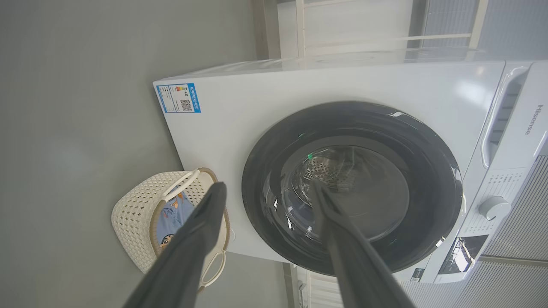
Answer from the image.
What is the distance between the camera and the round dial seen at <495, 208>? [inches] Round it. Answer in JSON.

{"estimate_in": 16}

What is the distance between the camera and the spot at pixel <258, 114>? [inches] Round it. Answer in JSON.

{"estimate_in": 18}

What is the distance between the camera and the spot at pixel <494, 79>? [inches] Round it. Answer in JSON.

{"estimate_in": 12}

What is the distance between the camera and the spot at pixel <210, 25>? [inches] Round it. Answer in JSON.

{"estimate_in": 29}

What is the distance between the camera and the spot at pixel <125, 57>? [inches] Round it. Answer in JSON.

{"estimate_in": 17}

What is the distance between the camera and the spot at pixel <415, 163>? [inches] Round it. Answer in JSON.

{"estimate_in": 16}

